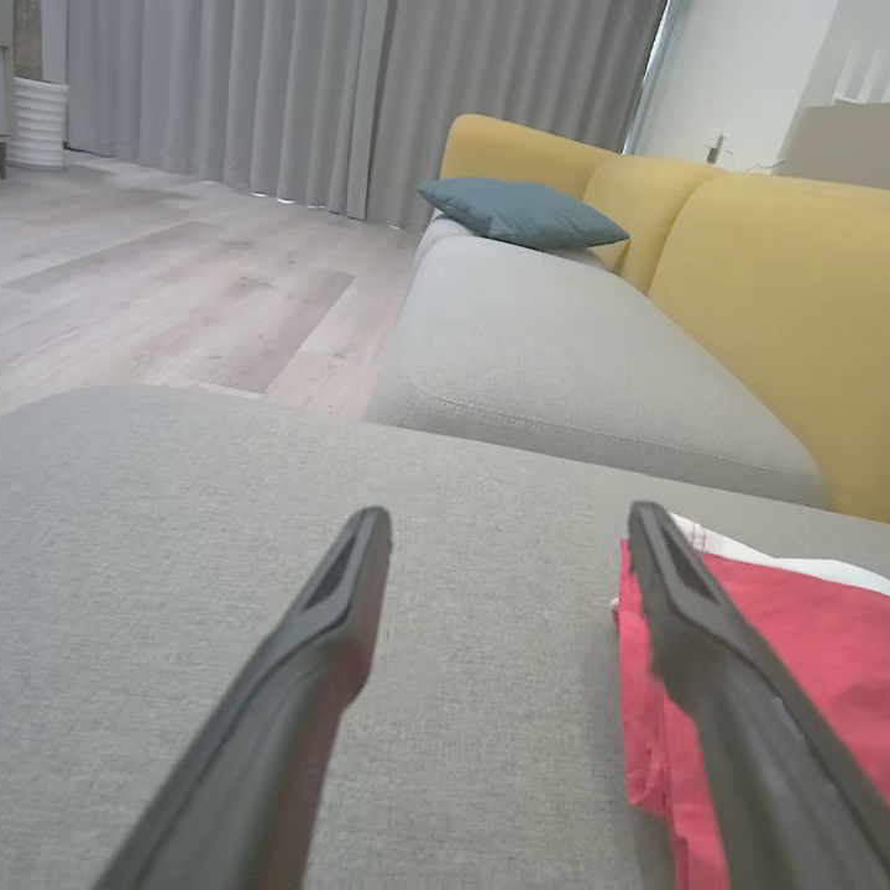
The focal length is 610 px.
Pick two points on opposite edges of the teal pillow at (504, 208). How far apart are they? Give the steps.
Actual span ≈ 63.0 cm
Opposite edges: (419, 188), (625, 237)
Apparent span = sqrt((625 - 419)^2 + (237 - 188)^2) = 212 px
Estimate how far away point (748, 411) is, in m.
0.824
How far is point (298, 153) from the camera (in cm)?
332.0
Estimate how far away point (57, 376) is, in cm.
112.8
